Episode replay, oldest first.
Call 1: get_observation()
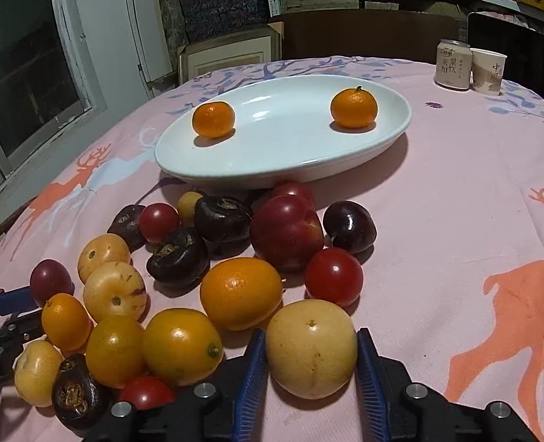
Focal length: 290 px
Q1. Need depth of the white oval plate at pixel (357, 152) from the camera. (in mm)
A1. 181mm

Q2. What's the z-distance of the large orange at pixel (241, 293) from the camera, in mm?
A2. 124mm

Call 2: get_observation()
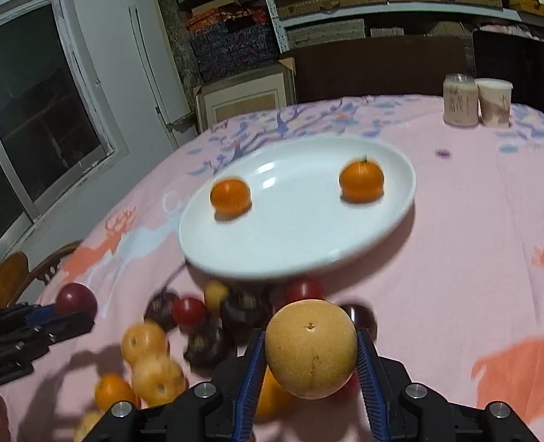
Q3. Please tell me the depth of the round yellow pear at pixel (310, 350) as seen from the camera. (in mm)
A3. 92mm

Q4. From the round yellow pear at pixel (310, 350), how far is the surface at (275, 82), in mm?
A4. 1482mm

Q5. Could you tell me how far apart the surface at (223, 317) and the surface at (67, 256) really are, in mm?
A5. 815mm

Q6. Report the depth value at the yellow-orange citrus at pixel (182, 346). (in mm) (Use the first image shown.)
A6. 106mm

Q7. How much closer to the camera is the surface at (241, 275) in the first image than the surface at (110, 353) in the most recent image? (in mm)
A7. 101mm

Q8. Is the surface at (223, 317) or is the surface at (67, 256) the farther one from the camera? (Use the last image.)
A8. the surface at (67, 256)

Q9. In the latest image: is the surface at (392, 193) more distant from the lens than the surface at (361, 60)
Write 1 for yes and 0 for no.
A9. 0

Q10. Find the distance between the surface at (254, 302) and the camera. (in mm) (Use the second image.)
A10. 204mm

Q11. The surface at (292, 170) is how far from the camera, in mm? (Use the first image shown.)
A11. 180mm

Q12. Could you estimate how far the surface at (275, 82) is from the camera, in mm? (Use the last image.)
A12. 1363mm

